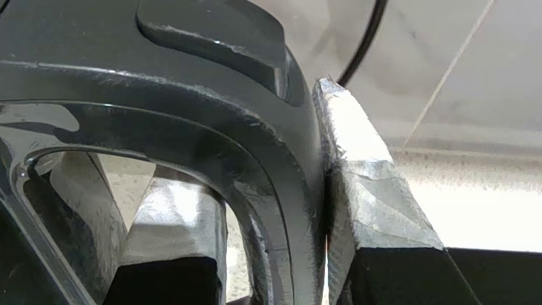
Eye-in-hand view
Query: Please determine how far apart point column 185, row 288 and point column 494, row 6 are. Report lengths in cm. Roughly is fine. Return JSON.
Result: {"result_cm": 30}
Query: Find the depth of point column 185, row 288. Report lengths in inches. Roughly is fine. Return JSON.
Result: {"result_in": 3}
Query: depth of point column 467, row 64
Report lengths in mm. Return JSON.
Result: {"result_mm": 341}
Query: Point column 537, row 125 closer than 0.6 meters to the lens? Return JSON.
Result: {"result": true}
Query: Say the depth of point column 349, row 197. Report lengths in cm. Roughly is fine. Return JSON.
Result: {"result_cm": 9}
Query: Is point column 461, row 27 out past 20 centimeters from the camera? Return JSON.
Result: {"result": true}
